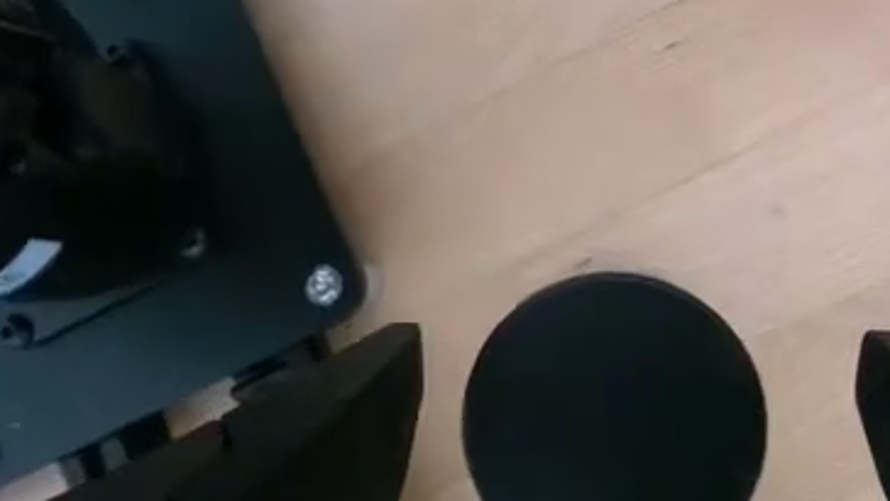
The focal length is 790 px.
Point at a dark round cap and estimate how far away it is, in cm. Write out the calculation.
Location: (612, 409)
Edge pixels: (463, 426), (764, 426)
Span in the image = 764 − 463 = 301 px
Actual span ≈ 4.4 cm
Depth = focal length × actual span / span in the image = 790 × 4.4 / 301 = 11.5 cm
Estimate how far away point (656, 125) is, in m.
0.222
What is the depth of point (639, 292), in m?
0.118
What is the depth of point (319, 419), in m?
0.075
